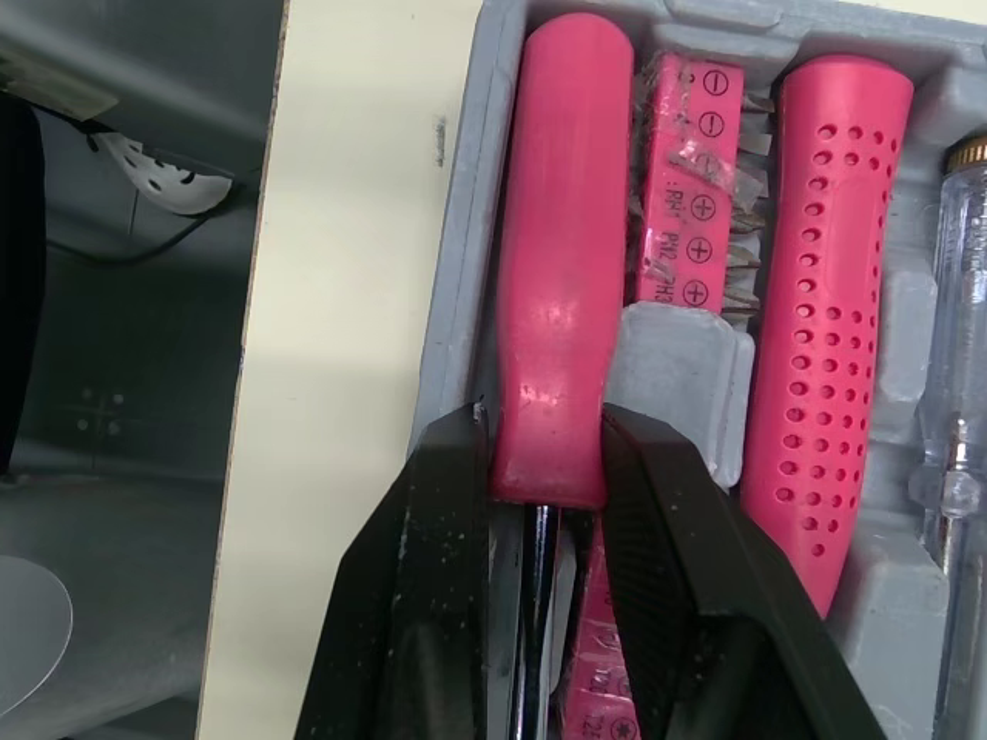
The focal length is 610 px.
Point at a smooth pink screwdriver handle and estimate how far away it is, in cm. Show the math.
Location: (560, 292)
Endpoints: (502, 255), (623, 263)
Apparent size = sqrt((623 - 502)^2 + (263 - 255)^2) = 121 px
True size: about 2.0 cm
Distance from the camera = focal length * true size / apparent size = 610 * 2.0 / 121 = 10.1 cm
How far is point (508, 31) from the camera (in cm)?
10.6
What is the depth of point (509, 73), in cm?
10.7
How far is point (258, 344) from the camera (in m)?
0.126
